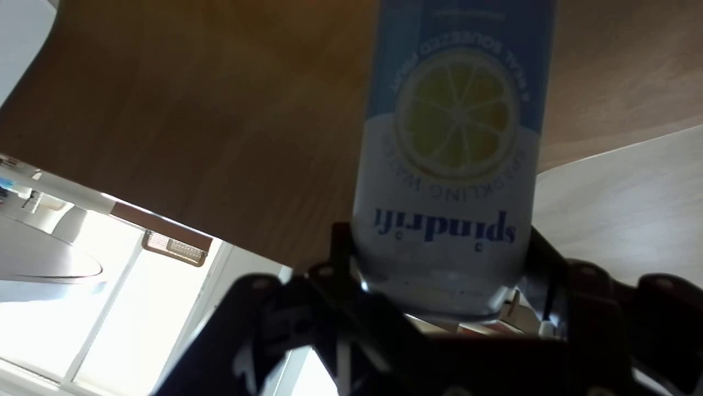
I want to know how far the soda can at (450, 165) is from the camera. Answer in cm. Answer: 12.3 centimetres
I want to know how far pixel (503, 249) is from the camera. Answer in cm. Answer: 12.6 centimetres
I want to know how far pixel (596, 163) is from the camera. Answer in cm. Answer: 143.2 centimetres
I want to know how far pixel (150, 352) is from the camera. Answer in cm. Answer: 425.8 centimetres
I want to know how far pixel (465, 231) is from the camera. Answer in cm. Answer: 12.4 centimetres
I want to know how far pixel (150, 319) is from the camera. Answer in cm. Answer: 434.6 centimetres
